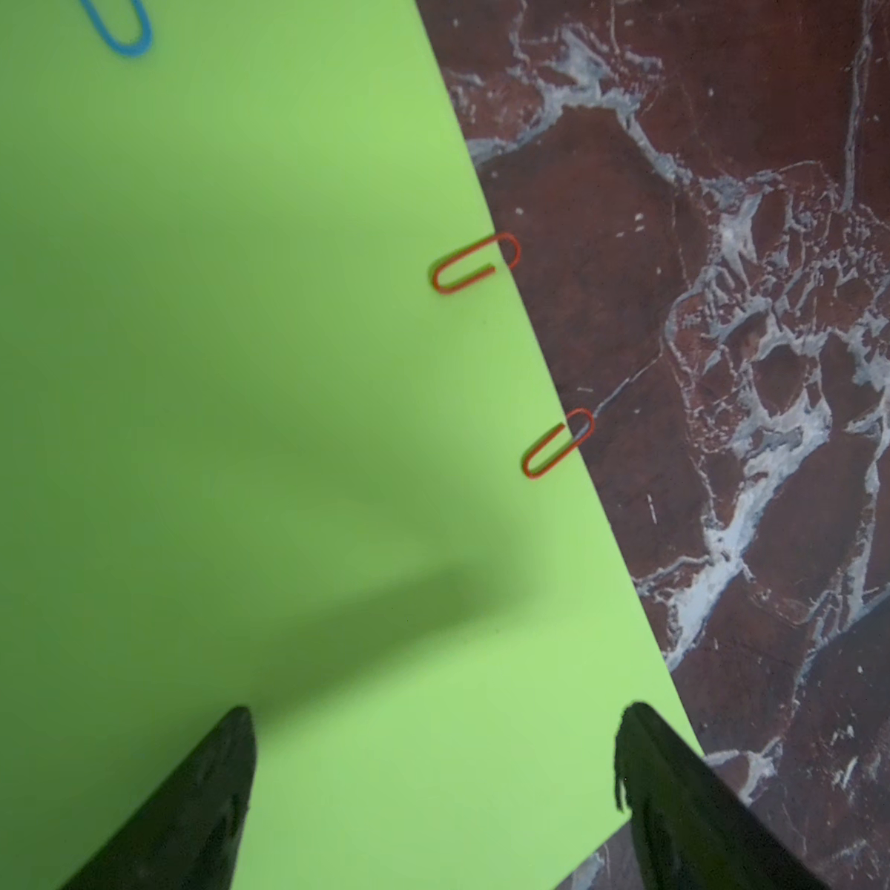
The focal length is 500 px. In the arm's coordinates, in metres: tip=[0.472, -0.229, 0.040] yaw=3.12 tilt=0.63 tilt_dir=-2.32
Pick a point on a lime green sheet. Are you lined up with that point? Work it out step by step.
Lime green sheet: at (113, 385)
Where the gripper would land if lowered straight down: (408, 688)
Error right in the image ~ -0.054 m
Error up in the image ~ 0.060 m
Image right, in the arm's axes = (cos(yaw), sin(yaw)) = (cos(3.12), sin(3.12)) = (-1.000, 0.022)
Image up, in the arm's axes = (-sin(yaw), cos(yaw)) = (-0.022, -1.000)
Move = error right * image right + error up * image up = -0.054 * (-1.000, 0.022) + 0.060 * (-0.022, -1.000) = (0.053, -0.061) m
New position = tip + move = (0.472, -0.229) + (0.053, -0.061) = (0.525, -0.290) m
Length of the move = sqrt(0.053**2 + (-0.061)**2) = 0.081 m
Lined up (within 0.02 m)? 0.081 >= 0.02, so no
